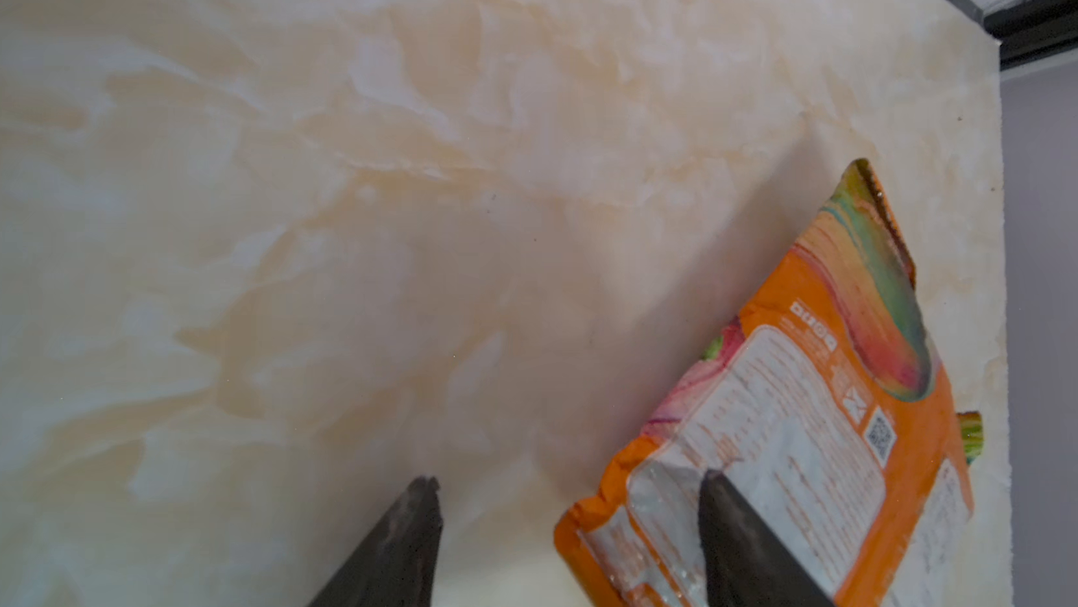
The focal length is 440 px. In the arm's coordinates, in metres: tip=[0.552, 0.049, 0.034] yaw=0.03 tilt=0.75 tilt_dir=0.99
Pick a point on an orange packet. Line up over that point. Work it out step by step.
Orange packet: pixel (814, 404)
Where the gripper would land: (570, 502)
Error right in the image: about 0.067 m
Error up in the image: about 0.016 m
Image right, in the arm's axes = (cos(yaw), sin(yaw)) = (cos(0.03), sin(0.03)) = (1.000, 0.030)
Image up, in the arm's axes = (-sin(yaw), cos(yaw)) = (-0.030, 1.000)
Move = error right * image right + error up * image up = 0.067 * (1.000, 0.030) + 0.016 * (-0.030, 1.000) = (0.067, 0.018) m
New position = tip + move = (0.552, 0.049) + (0.067, 0.018) = (0.619, 0.067) m
Length of the move = sqrt(0.067^2 + 0.018^2) = 0.069 m
Lined up before moving (within 0.02 m)? 0.069 >= 0.02, so no
